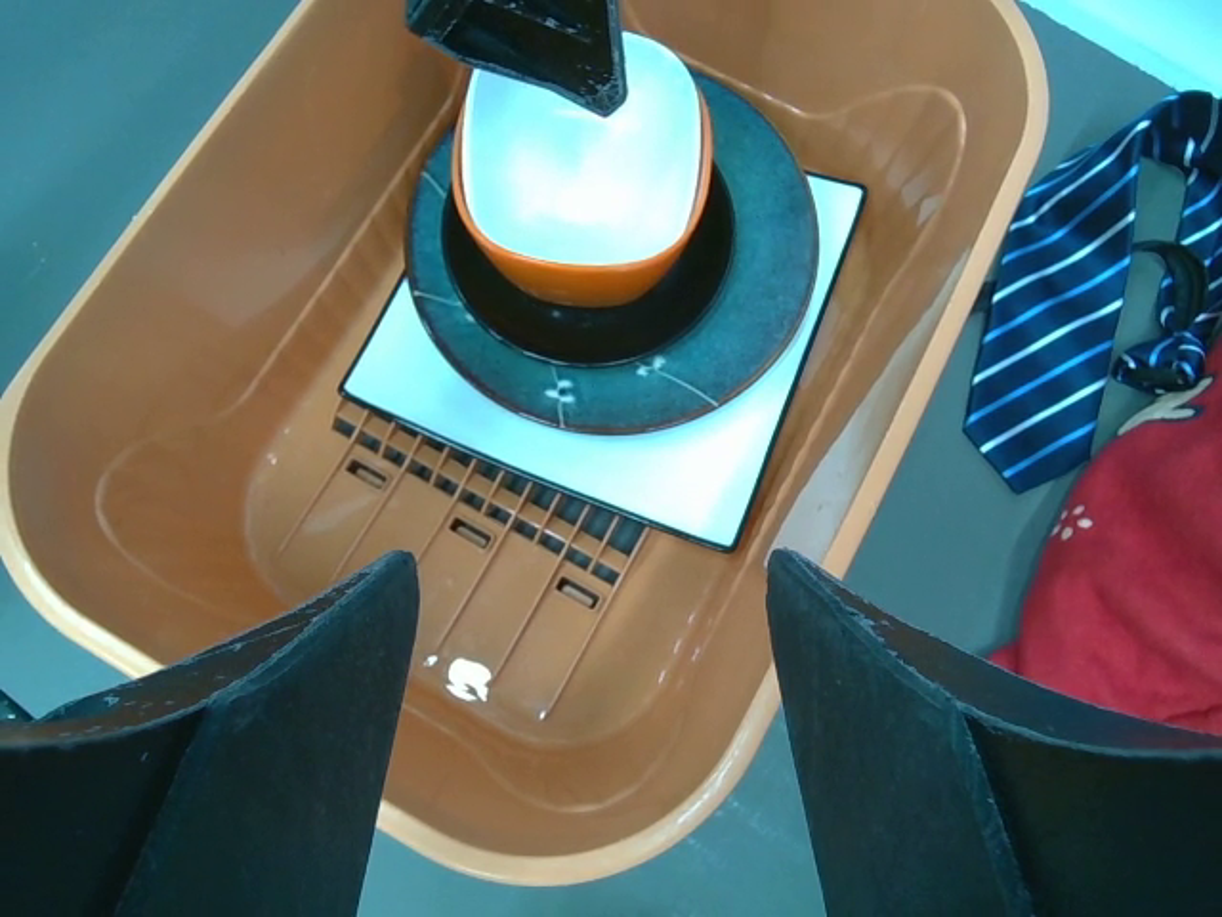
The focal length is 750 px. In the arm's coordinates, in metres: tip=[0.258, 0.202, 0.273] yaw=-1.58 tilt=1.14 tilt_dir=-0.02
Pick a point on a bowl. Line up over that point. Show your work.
Bowl: at (583, 205)
Going straight down, the gripper lands at: (589, 630)
Gap right in the image ≈ -0.004 m
Gap up in the image ≈ 0.175 m
Image right, in the arm's axes = (cos(yaw), sin(yaw)) = (cos(-1.58), sin(-1.58)) = (-0.009, -1.000)
Image up, in the arm's axes = (-sin(yaw), cos(yaw)) = (1.000, -0.009)
Move = gap right * image right + gap up * image up = -0.004 * (-0.009, -1.000) + 0.175 * (1.000, -0.009) = (0.175, 0.002) m
Goal = tip + move = (0.258, 0.202) + (0.175, 0.002) = (0.433, 0.204) m
Length of the move = sqrt(0.175^2 + 0.002^2) = 0.175 m
Already lined up (within 0.02 m)? 0.175 >= 0.02, so no
